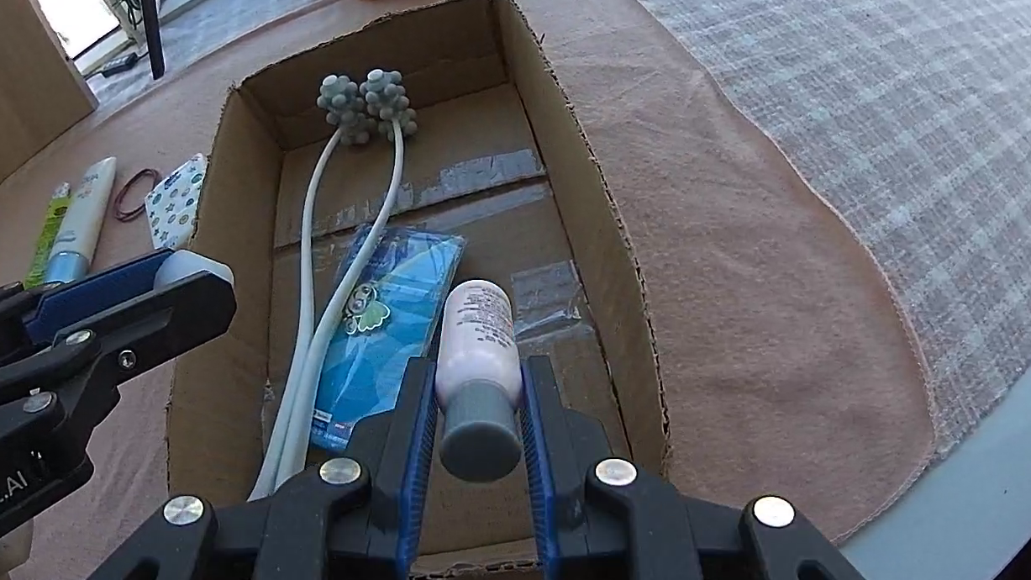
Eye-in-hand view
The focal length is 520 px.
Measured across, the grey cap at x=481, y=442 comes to 0.014 metres.
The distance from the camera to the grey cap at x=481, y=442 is 0.094 metres.
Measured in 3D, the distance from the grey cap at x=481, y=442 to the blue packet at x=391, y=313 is 0.135 metres.
